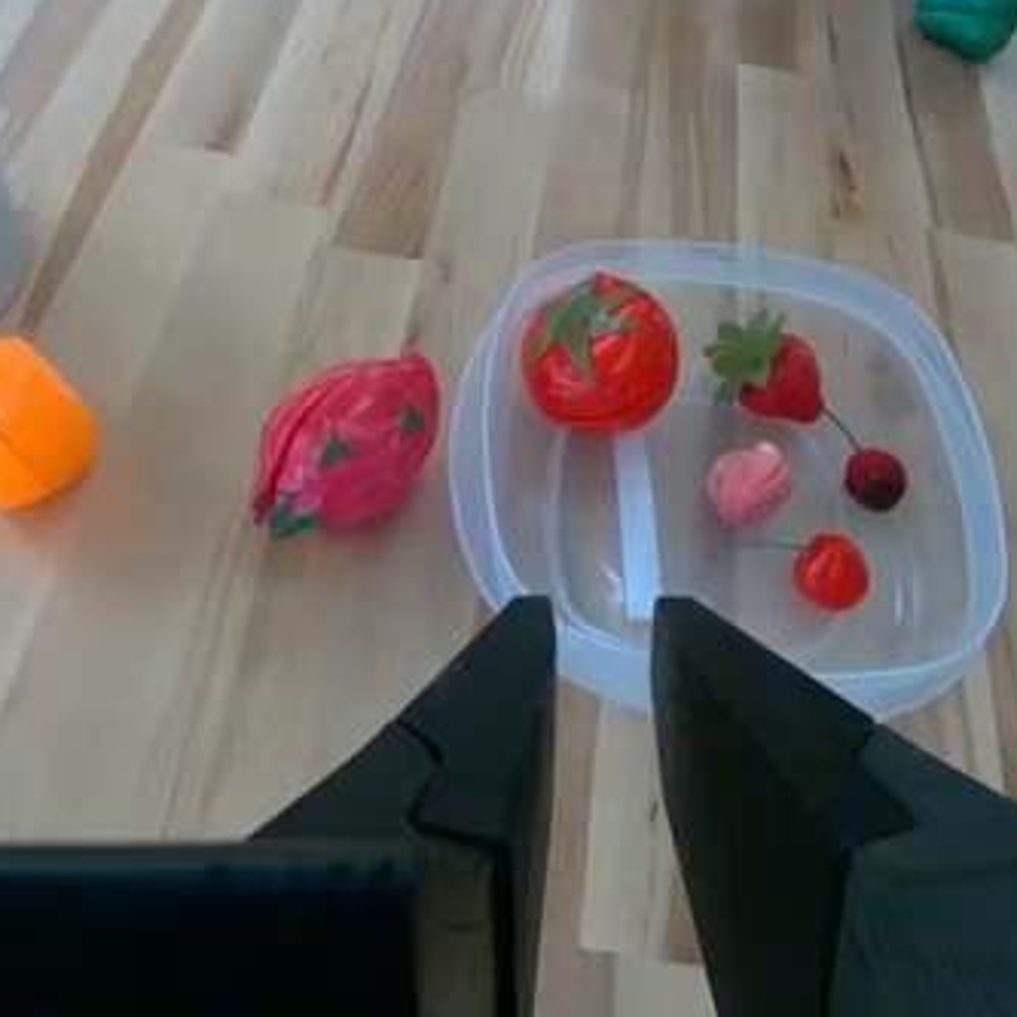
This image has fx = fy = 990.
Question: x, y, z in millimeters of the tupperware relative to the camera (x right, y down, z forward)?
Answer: (22, 17, 344)

